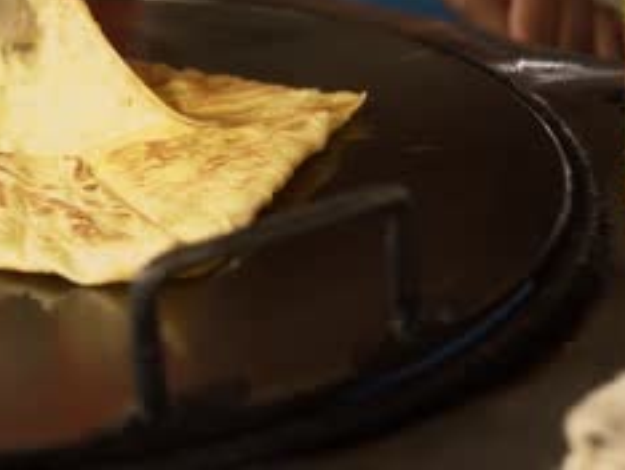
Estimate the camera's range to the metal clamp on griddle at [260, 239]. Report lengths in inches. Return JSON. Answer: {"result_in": 42}
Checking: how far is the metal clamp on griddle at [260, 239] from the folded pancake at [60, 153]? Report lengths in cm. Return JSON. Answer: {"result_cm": 20}
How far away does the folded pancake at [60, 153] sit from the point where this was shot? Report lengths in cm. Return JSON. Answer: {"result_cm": 125}
